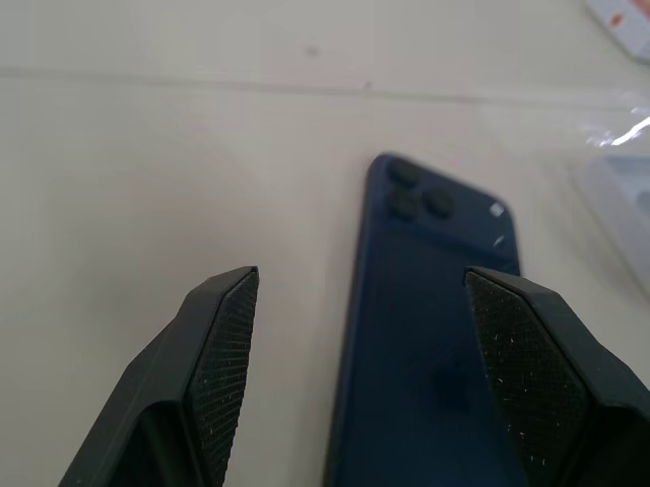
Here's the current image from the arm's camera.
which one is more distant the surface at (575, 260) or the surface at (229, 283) The surface at (575, 260)
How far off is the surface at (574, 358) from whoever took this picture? About 62mm
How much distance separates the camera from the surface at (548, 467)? About 66mm
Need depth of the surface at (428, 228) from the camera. About 167mm
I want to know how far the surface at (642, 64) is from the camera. About 408mm
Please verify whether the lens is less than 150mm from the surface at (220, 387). Yes
